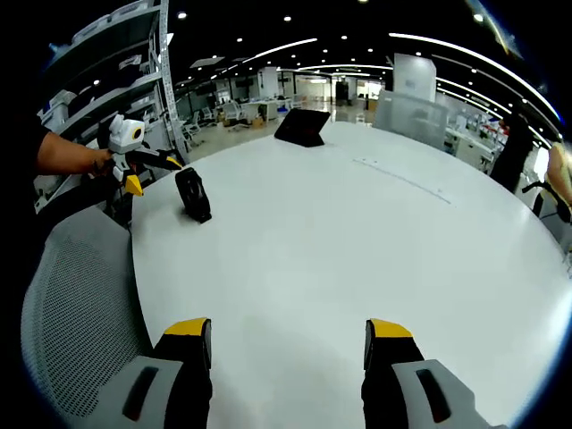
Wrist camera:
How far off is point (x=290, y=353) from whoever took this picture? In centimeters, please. Its depth is about 15.3cm.
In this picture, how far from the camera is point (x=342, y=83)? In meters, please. Roughly 4.507m from the viewpoint.
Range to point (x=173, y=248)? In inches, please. Somewhere near 10.8in.
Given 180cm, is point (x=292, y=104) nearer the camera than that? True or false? False
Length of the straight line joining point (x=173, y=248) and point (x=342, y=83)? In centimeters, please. ~647.2cm
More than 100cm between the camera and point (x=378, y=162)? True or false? False
